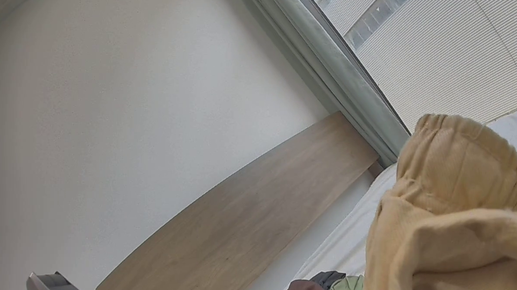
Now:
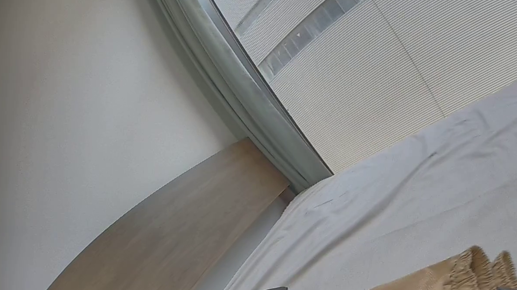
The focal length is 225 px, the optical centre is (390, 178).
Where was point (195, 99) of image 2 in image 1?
[287, 75]
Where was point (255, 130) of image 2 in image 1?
[347, 104]
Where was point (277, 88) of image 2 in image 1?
[363, 62]
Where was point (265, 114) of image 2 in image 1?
[357, 89]
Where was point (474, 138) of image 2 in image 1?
out of view
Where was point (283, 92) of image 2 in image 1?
[374, 67]
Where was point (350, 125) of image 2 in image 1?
[443, 101]
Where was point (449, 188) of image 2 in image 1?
out of view
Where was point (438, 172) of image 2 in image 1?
out of view
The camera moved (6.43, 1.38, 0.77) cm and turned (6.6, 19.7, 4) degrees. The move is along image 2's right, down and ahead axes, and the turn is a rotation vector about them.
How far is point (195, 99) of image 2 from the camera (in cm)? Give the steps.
Same point in image 1: (287, 75)
Lens distortion: too large to triangulate
Depth by eye ≈ 101.2 cm
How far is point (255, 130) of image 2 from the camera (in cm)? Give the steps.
Same point in image 1: (347, 104)
Lens distortion: too large to triangulate
Depth by eye ≈ 113.5 cm
